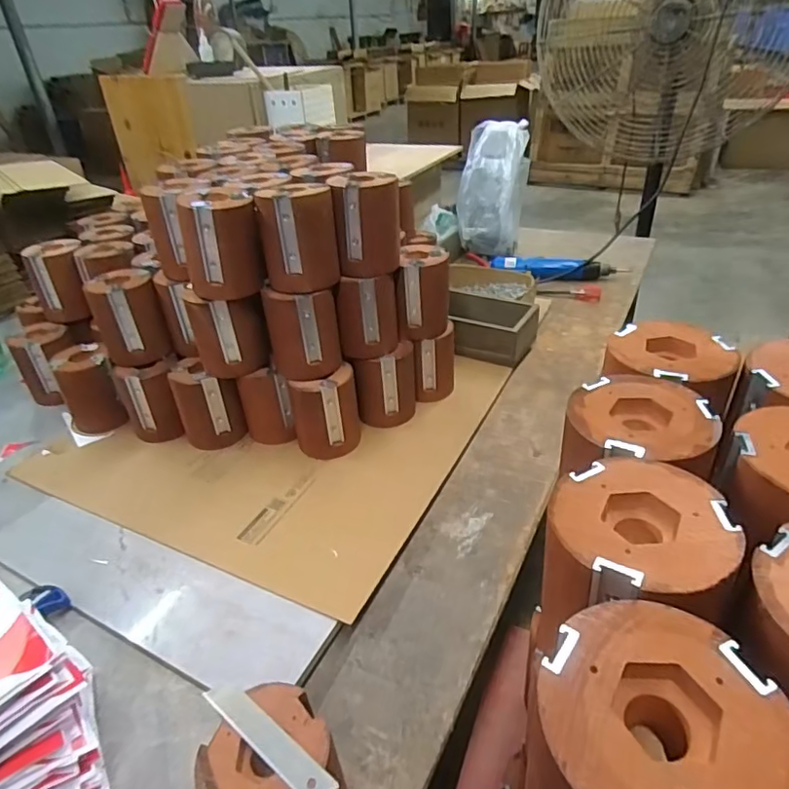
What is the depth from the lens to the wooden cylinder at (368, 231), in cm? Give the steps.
Edge pixels: (359, 172), (375, 277)
Actual span across the view ≈ 12.3 cm
Apparent span = √((375 − 359)² + (277 − 172)²) = 106 px
Focal length ≈ 540 px
Distance = focal length × actual span / apparent span = 540 × 12.3 / 106 = 62.7 cm
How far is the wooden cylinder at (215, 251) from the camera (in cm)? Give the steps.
Edge pixels: (213, 188), (231, 300)
Actual span across the view ≈ 12.4 cm
Apparent span = √((231 − 213)² + (300 − 188)²) = 113 px
Distance = focal length × actual span / apparent span = 540 × 12.4 / 113 = 59.3 cm
